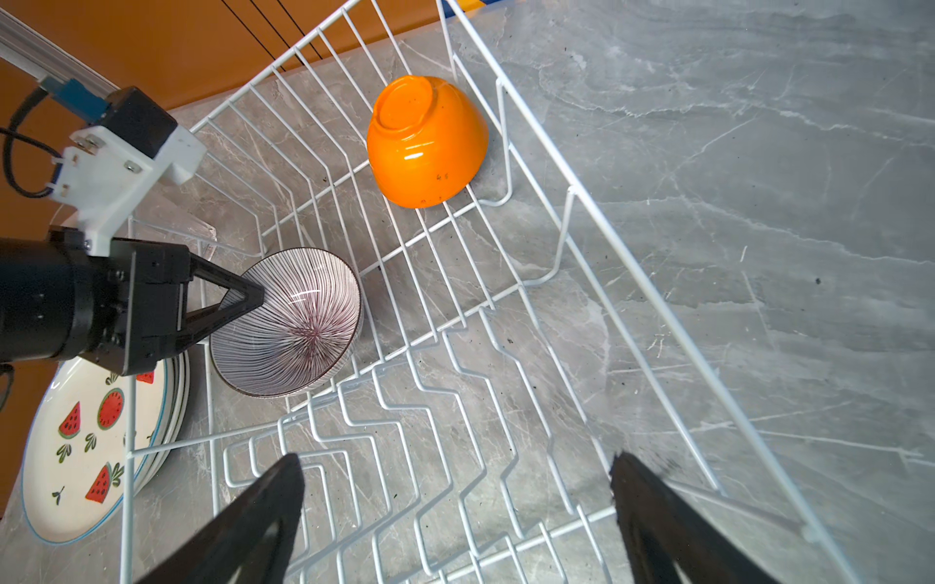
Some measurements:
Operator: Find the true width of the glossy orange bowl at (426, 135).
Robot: It measures about 4.1 in.
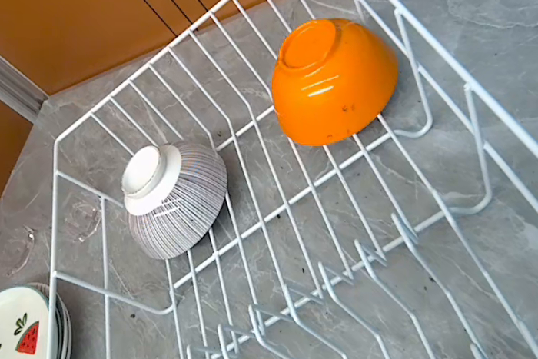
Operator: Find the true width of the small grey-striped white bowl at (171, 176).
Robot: It measures about 3.6 in.
